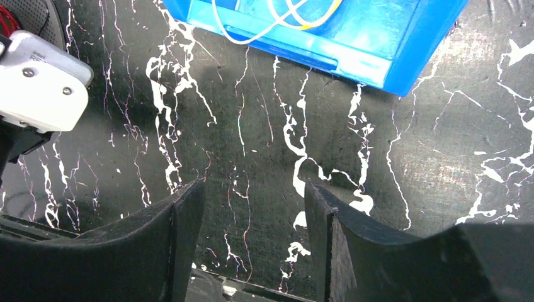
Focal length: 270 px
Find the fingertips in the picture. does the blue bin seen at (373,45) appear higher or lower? higher
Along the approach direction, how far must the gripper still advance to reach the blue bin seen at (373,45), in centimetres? 9.1 centimetres
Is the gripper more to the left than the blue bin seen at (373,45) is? yes
